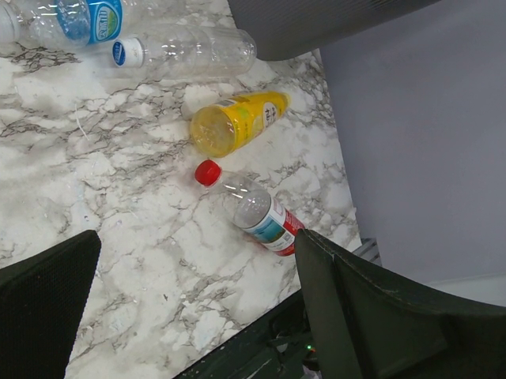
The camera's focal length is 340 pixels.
- In image terms, is the needed movement of the yellow bottle to the left or to the right to align it with the gripper?
- left
- Given that the white cap @ (1, 19) won't move, must the yellow bottle go left or right to reach it?
- left
- would the yellow bottle travel farther from the camera or closer to it on its way to the white cap @ (1, 19)?
- closer
- Down or up in the picture: which way must the white cap @ (1, 19) go to end up at the yellow bottle?
- down
